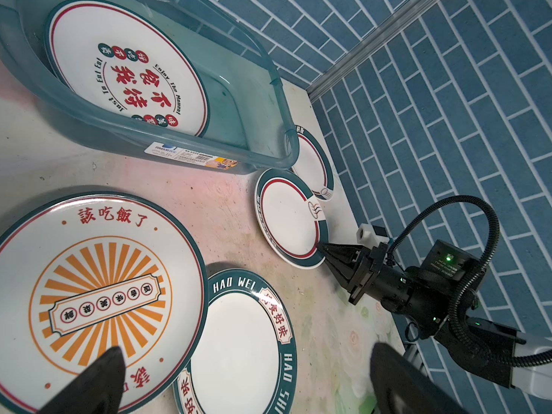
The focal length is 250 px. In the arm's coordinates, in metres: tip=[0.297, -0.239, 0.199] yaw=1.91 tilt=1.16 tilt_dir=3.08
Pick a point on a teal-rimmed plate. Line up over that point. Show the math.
Teal-rimmed plate: pixel (240, 372)
Going straight down, the gripper lands at: (101, 357)
Error right in the image ≈ 0.158 m
Error up in the image ≈ -0.013 m
Image right, in the arm's axes = (cos(yaw), sin(yaw)) = (cos(1.91), sin(1.91)) = (-0.333, 0.943)
Image up, in the arm's axes = (-sin(yaw), cos(yaw)) = (-0.943, -0.333)
Move = error right × image right + error up × image up = 0.158 × (-0.333, 0.943) + (-0.013) × (-0.943, -0.333) = (-0.040, 0.153) m
New position = tip + move = (0.297, -0.239) + (-0.040, 0.153) = (0.257, -0.086) m
Length of the move = √((-0.040)² + 0.153²) = 0.158 m
Lined up already (within 0.02 m)? 0.158 ≥ 0.02, so no
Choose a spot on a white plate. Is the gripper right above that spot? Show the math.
White plate: pixel (90, 278)
Going straight down, the gripper lands at: (101, 357)
Error right in the image ≈ -0.026 m
Error up in the image ≈ 0.058 m
Image right, in the arm's axes = (cos(yaw), sin(yaw)) = (cos(1.91), sin(1.91)) = (-0.333, 0.943)
Image up, in the arm's axes = (-sin(yaw), cos(yaw)) = (-0.943, -0.333)
Move = error right × image right + error up × image up = -0.026 × (-0.333, 0.943) + 0.058 × (-0.943, -0.333) = (-0.046, -0.044) m
New position = tip + move = (0.297, -0.239) + (-0.046, -0.044) = (0.251, -0.283) m
Length of the move = √((-0.046)² + (-0.044)²) = 0.064 m
Lined up (within 0.02 m)? 0.064 ≥ 0.02, so no
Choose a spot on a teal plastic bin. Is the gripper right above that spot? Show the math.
Teal plastic bin: pixel (250, 133)
Going straight down, the gripper lands at: (101, 357)
Error right in the image ≈ 0.163 m
Error up in the image ≈ 0.349 m
Image right, in the arm's axes = (cos(yaw), sin(yaw)) = (cos(1.91), sin(1.91)) = (-0.333, 0.943)
Image up, in the arm's axes = (-sin(yaw), cos(yaw)) = (-0.943, -0.333)
Move = error right × image right + error up × image up = 0.163 × (-0.333, 0.943) + 0.349 × (-0.943, -0.333) = (-0.383, 0.037) m
New position = tip + move = (0.297, -0.239) + (-0.383, 0.037) = (-0.086, -0.202) m
Length of the move = √((-0.383)² + 0.037²) = 0.385 m
Lined up (within 0.02 m)? 0.385 ≥ 0.02, so no
